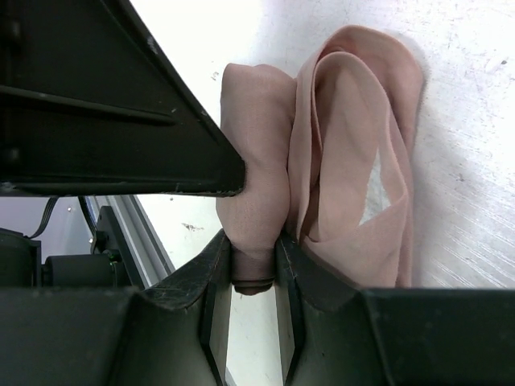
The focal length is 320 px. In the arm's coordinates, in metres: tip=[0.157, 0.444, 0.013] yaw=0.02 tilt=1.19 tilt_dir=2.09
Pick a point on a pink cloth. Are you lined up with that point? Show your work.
Pink cloth: at (323, 138)
Spot straight below the gripper: (274, 230)
Error right in the image: about 0.040 m
Error up in the image: about 0.038 m
Image right, in the arm's axes = (cos(yaw), sin(yaw)) = (cos(0.02), sin(0.02)) = (1.000, 0.020)
Image up, in the arm's axes = (-sin(yaw), cos(yaw)) = (-0.020, 1.000)
Move = error right * image right + error up * image up = 0.040 * (1.000, 0.020) + 0.038 * (-0.020, 1.000) = (0.039, 0.039) m
Goal = tip + move = (0.157, 0.444) + (0.039, 0.039) = (0.196, 0.483) m
Distance to move = sqrt(0.039^2 + 0.039^2) = 0.055 m
Lined up (within 0.02 m)? 0.055 >= 0.02, so no
